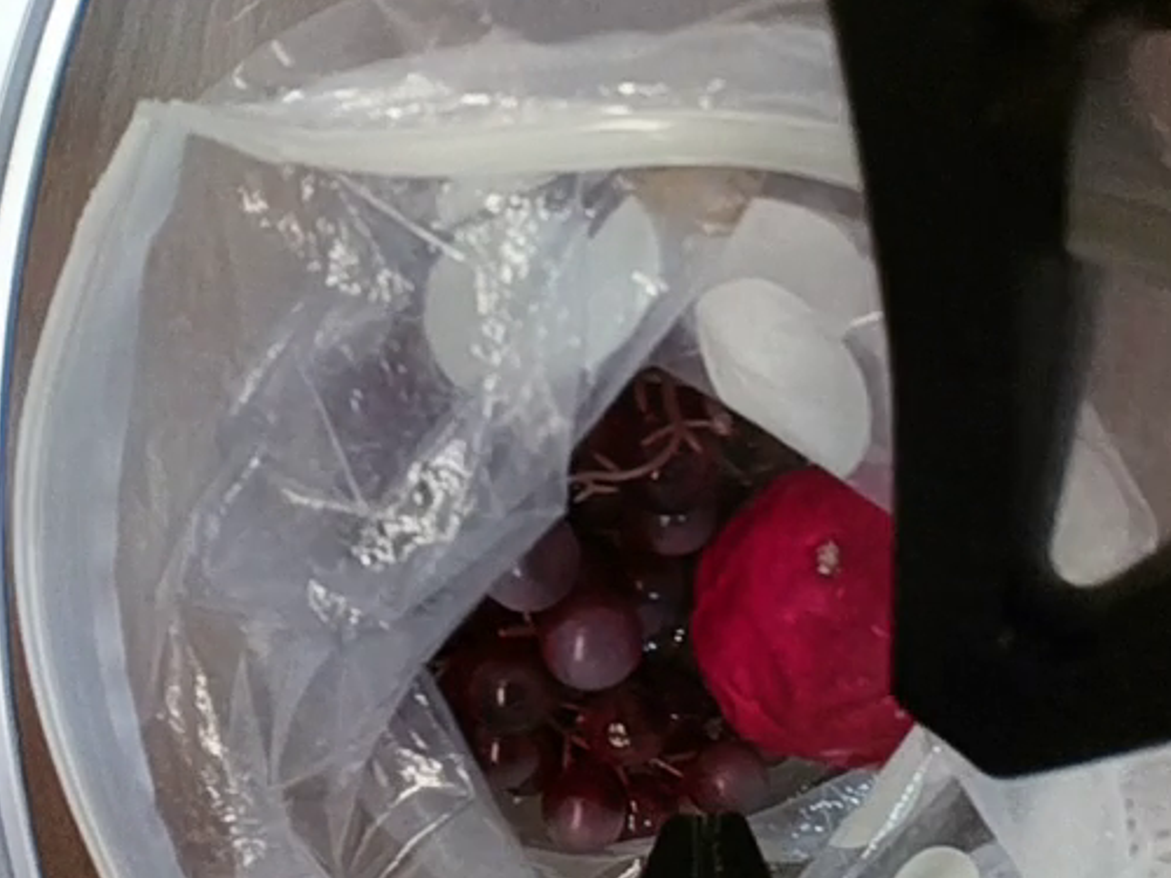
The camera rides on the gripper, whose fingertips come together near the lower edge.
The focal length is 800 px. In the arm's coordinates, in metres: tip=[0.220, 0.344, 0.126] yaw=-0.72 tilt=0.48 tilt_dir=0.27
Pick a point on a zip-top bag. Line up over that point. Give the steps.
Zip-top bag: at (326, 455)
Going straight down, the gripper lands at: (608, 685)
Gap right in the picture ≈ -0.061 m
Gap up in the picture ≈ 0.049 m
Picture right, in the arm's axes = (cos(yaw), sin(yaw)) = (cos(-0.72), sin(-0.72)) = (0.752, -0.659)
Picture up, in the arm's axes = (-sin(yaw), cos(yaw)) = (0.659, 0.752)
Move = gap right * picture right + gap up * picture up = -0.061 * (0.752, -0.659) + 0.049 * (0.659, 0.752) = (-0.014, 0.077) m
Target = tip + move = (0.220, 0.344) + (-0.014, 0.077) = (0.206, 0.421) m
Distance to move = sqrt((-0.014)^2 + 0.077^2) = 0.078 m
Lined up before the move (within 0.02 m)? 0.078 >= 0.02, so no
